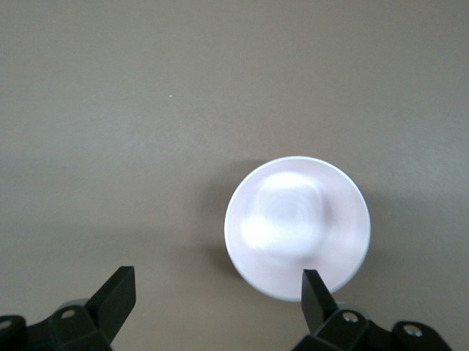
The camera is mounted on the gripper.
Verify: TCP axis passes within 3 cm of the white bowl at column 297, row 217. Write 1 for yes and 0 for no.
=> 0
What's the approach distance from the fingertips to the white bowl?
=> 10.6 cm
